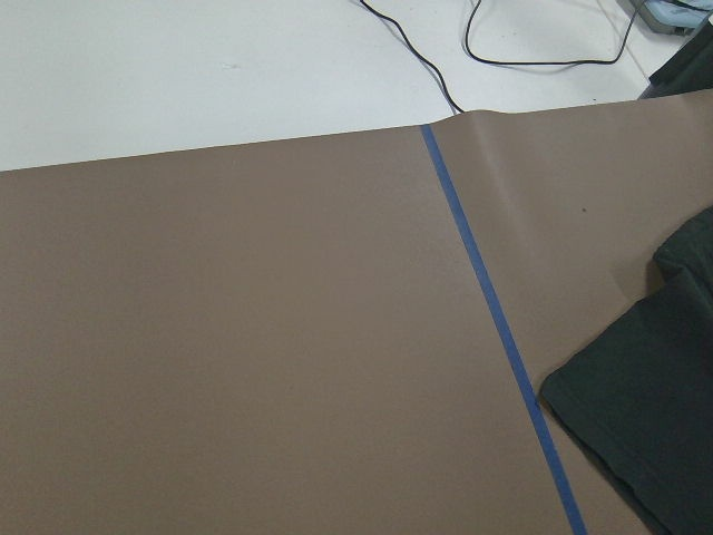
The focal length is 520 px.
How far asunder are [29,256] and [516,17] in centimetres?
68.4

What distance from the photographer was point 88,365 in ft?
1.154

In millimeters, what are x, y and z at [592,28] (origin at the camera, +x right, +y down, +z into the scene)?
(342, -352, 751)

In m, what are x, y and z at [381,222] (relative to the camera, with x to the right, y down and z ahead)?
(0.020, -0.040, 0.434)

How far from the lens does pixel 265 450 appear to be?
34.5 cm

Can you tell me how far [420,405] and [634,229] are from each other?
266 millimetres

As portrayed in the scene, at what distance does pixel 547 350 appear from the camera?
408mm

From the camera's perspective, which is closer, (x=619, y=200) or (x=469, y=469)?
(x=469, y=469)

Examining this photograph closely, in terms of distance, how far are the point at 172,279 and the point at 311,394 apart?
13.4cm

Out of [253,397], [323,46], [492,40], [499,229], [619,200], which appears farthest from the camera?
[492,40]

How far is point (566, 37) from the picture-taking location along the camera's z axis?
73.4 cm

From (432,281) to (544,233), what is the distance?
0.383 ft

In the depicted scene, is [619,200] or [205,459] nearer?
[205,459]

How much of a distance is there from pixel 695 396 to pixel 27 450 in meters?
0.483

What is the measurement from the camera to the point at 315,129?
592 mm

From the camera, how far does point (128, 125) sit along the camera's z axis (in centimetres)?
55.3

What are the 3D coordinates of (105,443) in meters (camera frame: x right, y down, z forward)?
(-0.162, 0.111, 0.333)

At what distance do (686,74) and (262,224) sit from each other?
20.37 inches

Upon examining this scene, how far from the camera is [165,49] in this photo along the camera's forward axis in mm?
608

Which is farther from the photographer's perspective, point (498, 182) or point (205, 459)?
point (498, 182)

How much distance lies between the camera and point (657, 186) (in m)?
0.497

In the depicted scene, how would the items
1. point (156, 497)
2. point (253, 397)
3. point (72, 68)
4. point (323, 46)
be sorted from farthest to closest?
1. point (323, 46)
2. point (72, 68)
3. point (253, 397)
4. point (156, 497)

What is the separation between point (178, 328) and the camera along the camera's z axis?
371 millimetres
